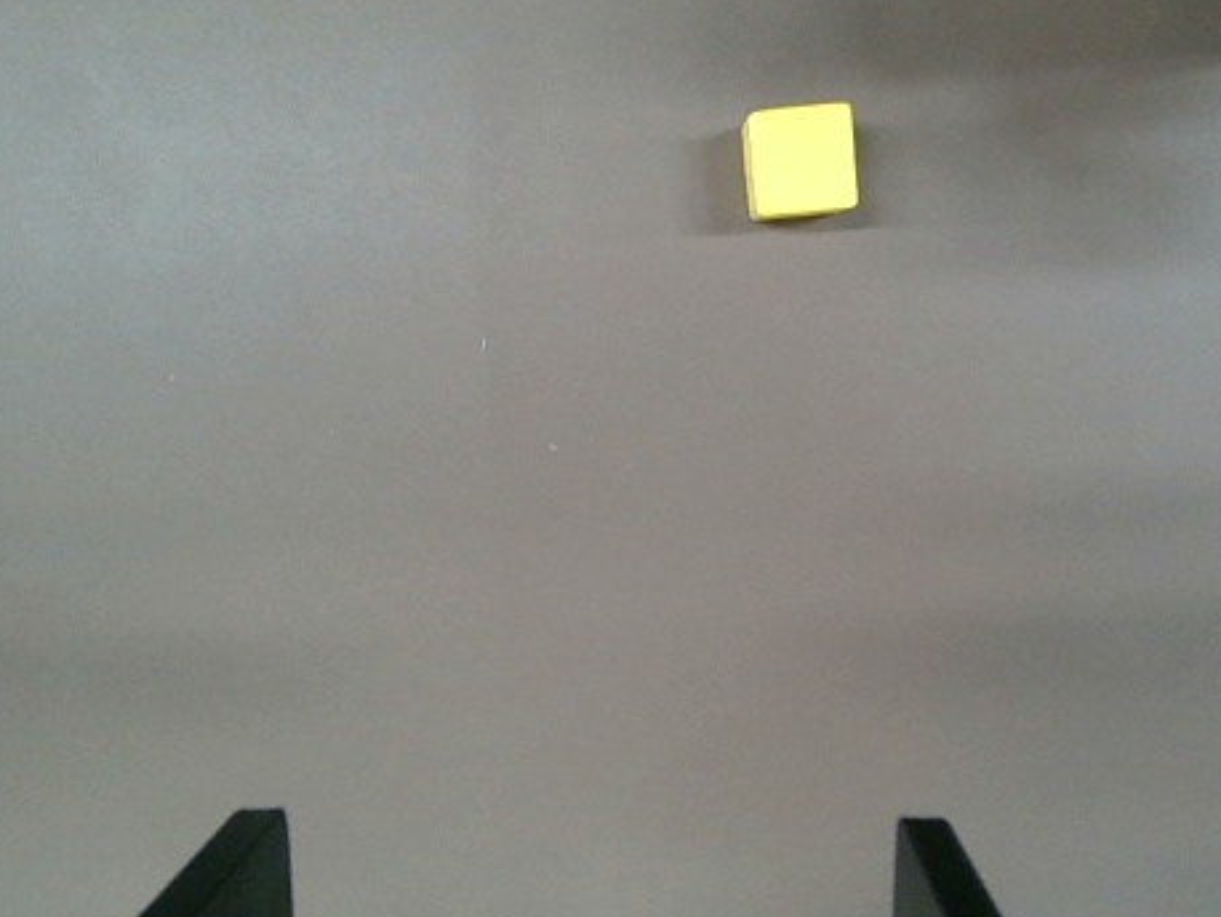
(1) The yellow block width? Reply in plain English.
Solution: I'd put it at 5.2 centimetres.
(2) What depth would a depth sensor at the camera report for the yellow block? Reply in plain English.
Solution: Its depth is about 48.9 centimetres.
